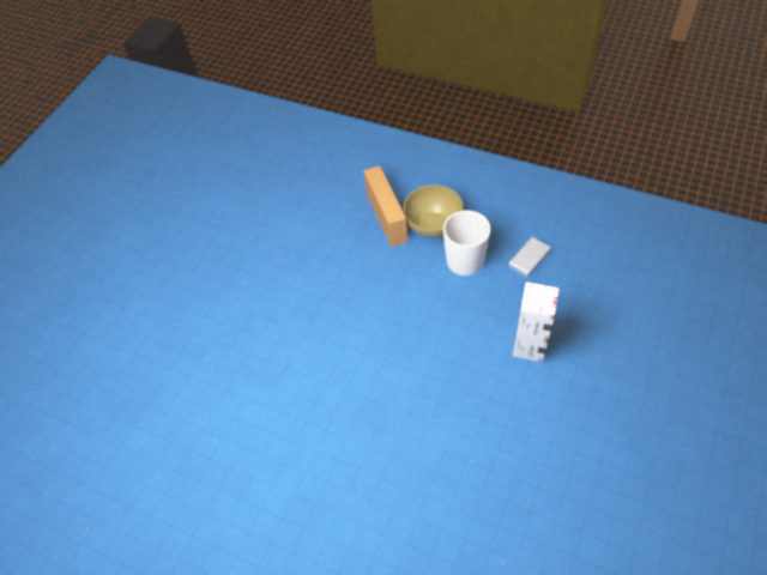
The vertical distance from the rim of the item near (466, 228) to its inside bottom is 72 mm.
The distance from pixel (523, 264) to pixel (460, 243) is 100 mm.
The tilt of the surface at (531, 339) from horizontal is 90°.
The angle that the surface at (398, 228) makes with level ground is 90°.
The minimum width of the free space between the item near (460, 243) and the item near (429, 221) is 7 mm.
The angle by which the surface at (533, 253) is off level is 1°.
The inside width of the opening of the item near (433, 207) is 87 mm.
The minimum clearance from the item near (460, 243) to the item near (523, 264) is 37 mm.
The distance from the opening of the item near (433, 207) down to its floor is 40 mm.
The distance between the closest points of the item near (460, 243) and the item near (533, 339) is 110 mm.
